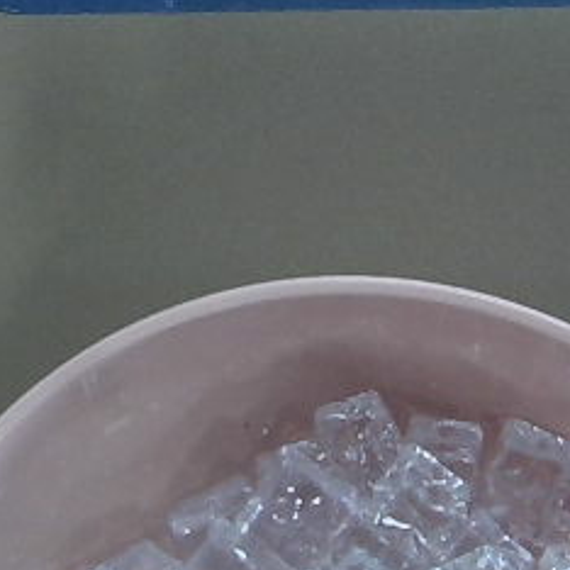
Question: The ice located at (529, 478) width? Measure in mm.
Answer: 20

